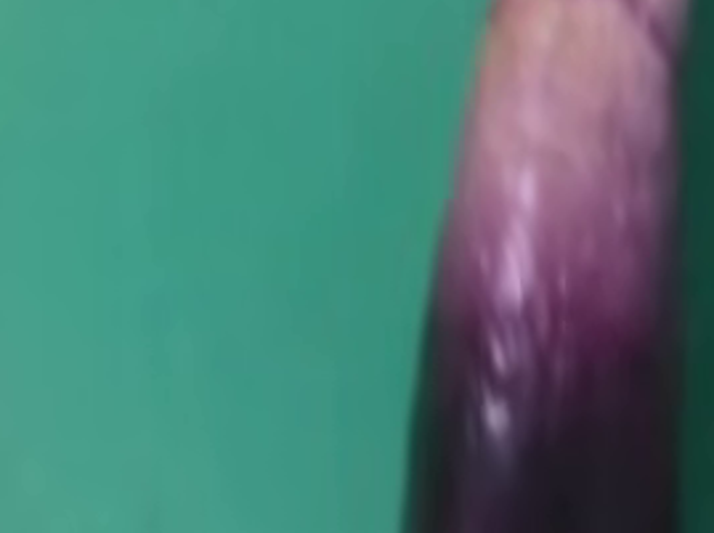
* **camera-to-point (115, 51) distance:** 25.8 centimeters.
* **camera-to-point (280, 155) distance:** 25.7 centimeters.
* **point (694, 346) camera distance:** 25.2 centimeters.
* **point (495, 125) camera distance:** 21.9 centimeters.
